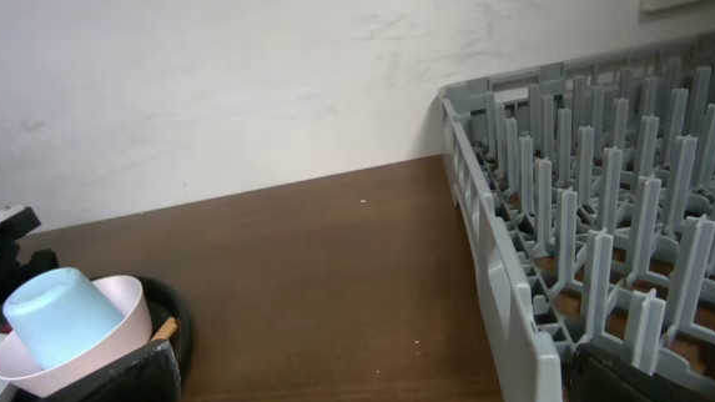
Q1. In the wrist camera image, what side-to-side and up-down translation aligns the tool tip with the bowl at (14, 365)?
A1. The offset is 29.0 centimeters left and 17.8 centimeters down.

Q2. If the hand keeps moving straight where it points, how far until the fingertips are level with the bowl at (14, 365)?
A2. About 17.3 centimeters along the axis.

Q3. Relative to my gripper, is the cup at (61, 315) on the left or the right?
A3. The answer is left.

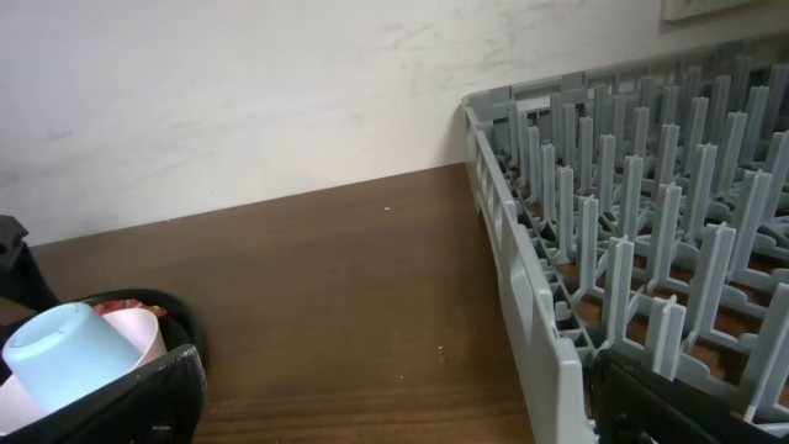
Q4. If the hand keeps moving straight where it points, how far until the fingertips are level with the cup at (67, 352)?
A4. About 14.9 centimeters along the axis.

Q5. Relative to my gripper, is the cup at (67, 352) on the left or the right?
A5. The answer is left.

